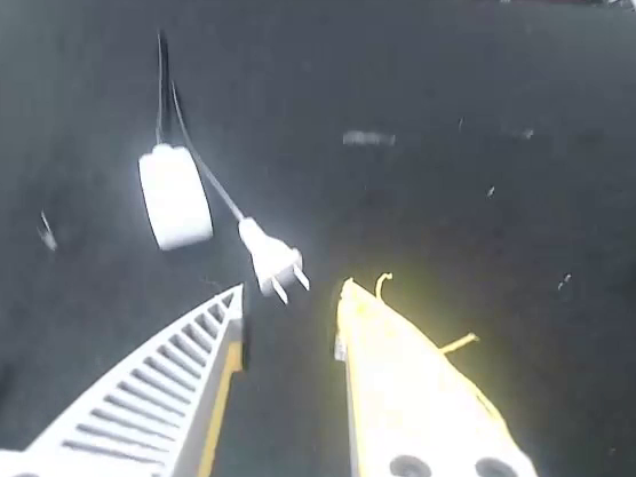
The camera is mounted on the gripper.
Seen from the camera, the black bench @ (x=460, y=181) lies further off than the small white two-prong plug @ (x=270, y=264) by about 1.8 in.
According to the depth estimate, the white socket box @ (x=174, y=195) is 11.1 in from the camera.
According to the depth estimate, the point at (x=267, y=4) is 18.8 in from the camera.
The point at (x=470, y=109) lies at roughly 14.8 in from the camera.
